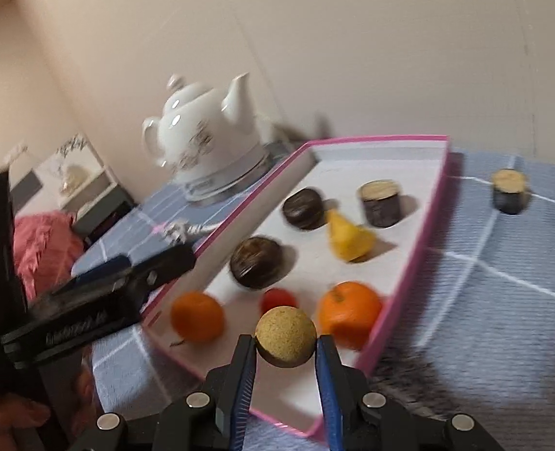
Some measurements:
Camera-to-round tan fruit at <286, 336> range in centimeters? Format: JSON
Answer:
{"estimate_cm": 11.0}
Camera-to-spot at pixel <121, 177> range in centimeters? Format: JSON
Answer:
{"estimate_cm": 203.3}
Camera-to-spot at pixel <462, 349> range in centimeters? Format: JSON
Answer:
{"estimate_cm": 13.3}
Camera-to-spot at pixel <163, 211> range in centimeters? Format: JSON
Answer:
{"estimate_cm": 51.5}
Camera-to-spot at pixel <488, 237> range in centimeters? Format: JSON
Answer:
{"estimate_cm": 18.4}
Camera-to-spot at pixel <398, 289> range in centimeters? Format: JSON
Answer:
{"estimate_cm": 15.5}
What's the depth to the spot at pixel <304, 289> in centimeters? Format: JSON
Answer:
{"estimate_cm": 22.1}
